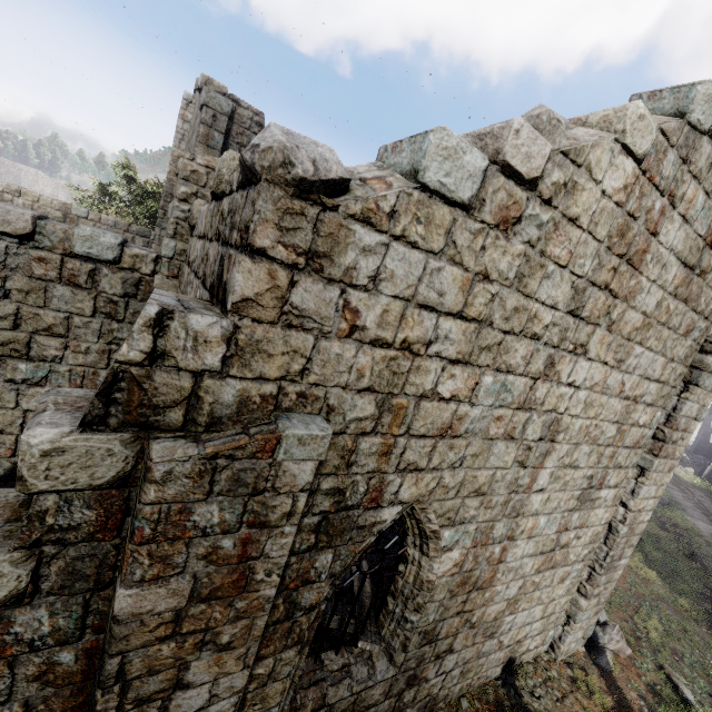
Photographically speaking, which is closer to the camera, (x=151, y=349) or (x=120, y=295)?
(x=151, y=349)

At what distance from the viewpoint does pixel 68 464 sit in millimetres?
2381

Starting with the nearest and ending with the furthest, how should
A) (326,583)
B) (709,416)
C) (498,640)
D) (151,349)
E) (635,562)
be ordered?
(151,349)
(326,583)
(498,640)
(635,562)
(709,416)

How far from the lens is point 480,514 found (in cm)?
540

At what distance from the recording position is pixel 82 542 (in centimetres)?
262

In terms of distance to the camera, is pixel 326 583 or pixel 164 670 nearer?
pixel 164 670

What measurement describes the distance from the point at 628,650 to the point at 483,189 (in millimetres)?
12235

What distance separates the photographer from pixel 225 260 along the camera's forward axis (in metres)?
3.00

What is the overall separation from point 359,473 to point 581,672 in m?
9.25

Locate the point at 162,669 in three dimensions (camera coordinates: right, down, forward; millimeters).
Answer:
(-1598, 2593, 2947)

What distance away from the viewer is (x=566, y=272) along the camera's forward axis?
4402 millimetres

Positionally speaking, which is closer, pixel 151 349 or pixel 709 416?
pixel 151 349

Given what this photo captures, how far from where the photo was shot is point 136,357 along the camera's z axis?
7.84ft

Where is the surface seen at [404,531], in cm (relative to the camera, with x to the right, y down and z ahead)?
(73, 265, 538)

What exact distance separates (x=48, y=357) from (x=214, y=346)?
5.65 m

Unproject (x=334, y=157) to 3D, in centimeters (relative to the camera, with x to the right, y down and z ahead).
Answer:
(-17, -154, 276)

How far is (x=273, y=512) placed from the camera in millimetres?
2984

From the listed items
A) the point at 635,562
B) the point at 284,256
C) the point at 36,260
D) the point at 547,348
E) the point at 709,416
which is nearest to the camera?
the point at 284,256

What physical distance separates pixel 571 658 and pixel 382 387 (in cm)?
999

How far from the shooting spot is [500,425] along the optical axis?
486 cm

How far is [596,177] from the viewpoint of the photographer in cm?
406

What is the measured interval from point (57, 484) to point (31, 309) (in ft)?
16.9

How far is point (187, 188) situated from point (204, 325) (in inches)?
190
